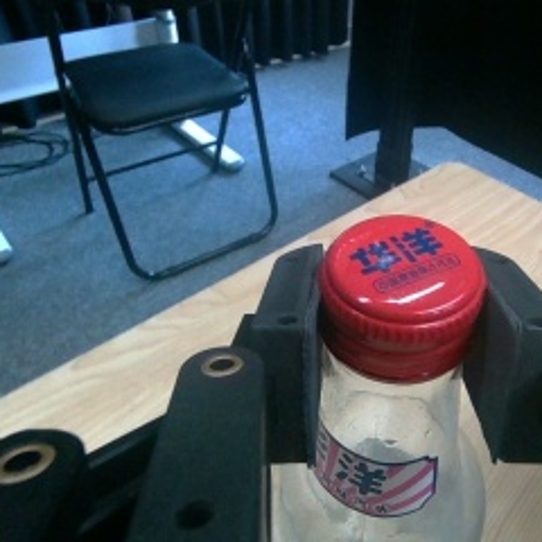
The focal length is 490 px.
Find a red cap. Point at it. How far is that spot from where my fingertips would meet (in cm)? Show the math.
Where the fingertips would meet: at (387, 304), depth ≈ 11.4 cm
Red cap: at (400, 272), depth ≈ 8.8 cm
Ahead = object depth - fingertip depth = 8.8 - 11.4 = -2.6 cm
Right of the fingertips ≈ 0.0 cm
Down from the fingertips ≈ -0.7 cm
Straight-line distance = sqrt(ahead^2 + right^2 + down^2) = sqrt((-2.6)^2 + 0.0^2 + (-0.7)^2) = 2.7 cm
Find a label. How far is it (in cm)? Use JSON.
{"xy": [387, 491], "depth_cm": 9.6}
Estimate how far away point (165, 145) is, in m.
1.72
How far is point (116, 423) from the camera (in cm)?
33.4
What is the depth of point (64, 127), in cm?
181.2
